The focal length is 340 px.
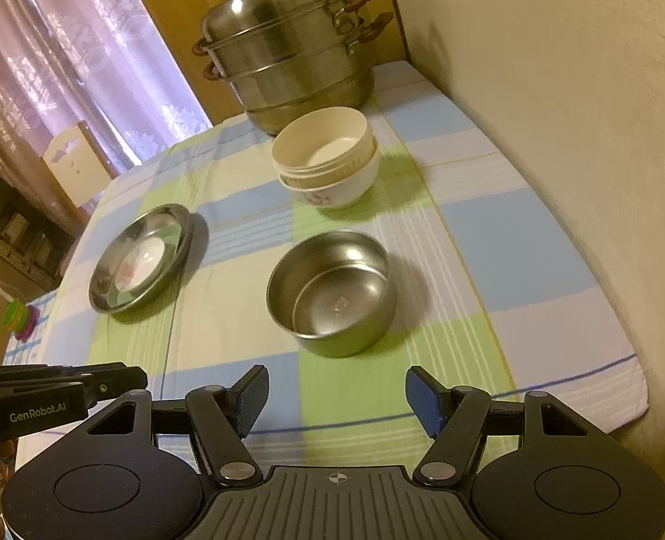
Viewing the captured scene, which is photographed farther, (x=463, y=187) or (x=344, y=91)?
(x=344, y=91)

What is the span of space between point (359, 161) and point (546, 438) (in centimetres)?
33.2

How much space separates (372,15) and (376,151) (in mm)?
510

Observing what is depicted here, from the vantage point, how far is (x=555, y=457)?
0.170 ft

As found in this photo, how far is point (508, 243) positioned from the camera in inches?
12.53

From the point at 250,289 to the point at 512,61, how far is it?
16.06 inches

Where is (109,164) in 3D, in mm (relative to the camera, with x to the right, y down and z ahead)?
(-1096, -540, 1370)

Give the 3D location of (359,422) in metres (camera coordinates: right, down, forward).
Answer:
(0.022, 0.124, 0.259)

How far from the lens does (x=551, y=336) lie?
0.247 m

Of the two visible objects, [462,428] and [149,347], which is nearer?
[462,428]

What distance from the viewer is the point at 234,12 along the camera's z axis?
1.328 ft

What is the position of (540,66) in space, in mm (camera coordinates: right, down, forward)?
(203, -204, 245)

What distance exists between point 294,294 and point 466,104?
0.425 meters

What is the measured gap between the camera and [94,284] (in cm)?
47.2

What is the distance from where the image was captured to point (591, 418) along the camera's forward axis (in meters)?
0.193

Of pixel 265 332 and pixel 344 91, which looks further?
pixel 344 91

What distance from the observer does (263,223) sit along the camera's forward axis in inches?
18.07

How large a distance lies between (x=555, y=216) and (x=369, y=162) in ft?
0.732

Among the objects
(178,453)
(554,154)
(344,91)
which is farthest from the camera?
(344,91)

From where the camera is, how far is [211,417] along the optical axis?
7.6cm

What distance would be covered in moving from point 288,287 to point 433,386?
0.250 meters

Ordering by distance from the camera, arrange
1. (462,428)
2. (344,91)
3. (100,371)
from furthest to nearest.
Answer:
(344,91) > (100,371) > (462,428)

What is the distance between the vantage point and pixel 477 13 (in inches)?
12.20
